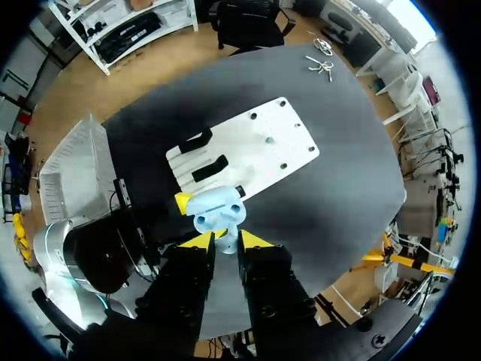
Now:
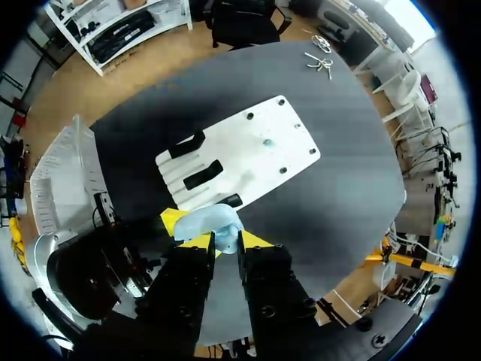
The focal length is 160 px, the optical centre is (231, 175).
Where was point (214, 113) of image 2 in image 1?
[220, 113]
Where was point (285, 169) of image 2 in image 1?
[285, 165]
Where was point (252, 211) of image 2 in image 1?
[253, 205]
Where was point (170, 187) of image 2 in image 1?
[180, 180]
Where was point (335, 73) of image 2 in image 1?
[335, 75]
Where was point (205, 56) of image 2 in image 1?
[211, 58]
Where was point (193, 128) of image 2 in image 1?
[201, 126]
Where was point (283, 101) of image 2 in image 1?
[284, 102]
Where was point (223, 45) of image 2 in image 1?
[229, 47]
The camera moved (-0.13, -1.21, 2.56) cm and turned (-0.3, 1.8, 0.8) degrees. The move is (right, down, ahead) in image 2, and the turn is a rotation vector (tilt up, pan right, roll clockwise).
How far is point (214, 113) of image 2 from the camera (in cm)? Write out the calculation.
In image 1: (220, 113)
Lens distortion: small
Corrected for the turn = (220, 113) rotated by (0.3, -1.8, -0.8) degrees = (214, 112)
Shift in y = 112 - 113 = -1 px, too small to triangulate
Depth ≈ 30.1 cm
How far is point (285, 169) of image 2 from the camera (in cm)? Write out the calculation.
In image 1: (285, 165)
Lens distortion: small
Corrected for the turn = (285, 165) rotated by (0.3, -1.8, -0.8) degrees = (279, 164)
Shift in x = 279 - 285 = -6 px, too small to triangulate
Depth ≈ 28.0 cm
